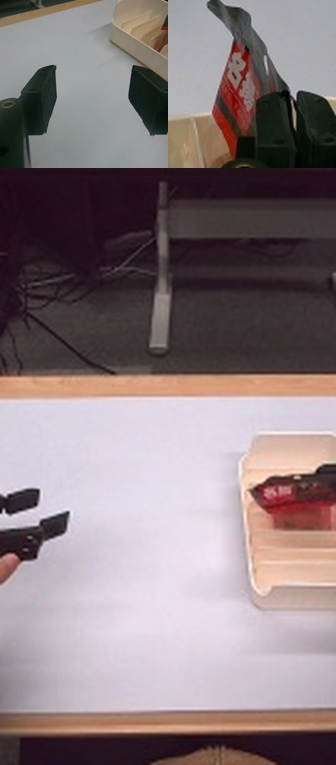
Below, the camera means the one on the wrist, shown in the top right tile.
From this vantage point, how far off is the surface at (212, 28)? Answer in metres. Around 0.356m.
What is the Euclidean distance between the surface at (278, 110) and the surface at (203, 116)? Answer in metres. Around 0.134m.
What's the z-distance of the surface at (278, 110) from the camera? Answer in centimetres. Around 9.7cm.
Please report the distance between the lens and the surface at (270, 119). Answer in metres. Around 0.091m.
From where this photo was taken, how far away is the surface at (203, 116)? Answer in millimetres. Around 224mm.
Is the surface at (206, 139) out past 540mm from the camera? Nope.
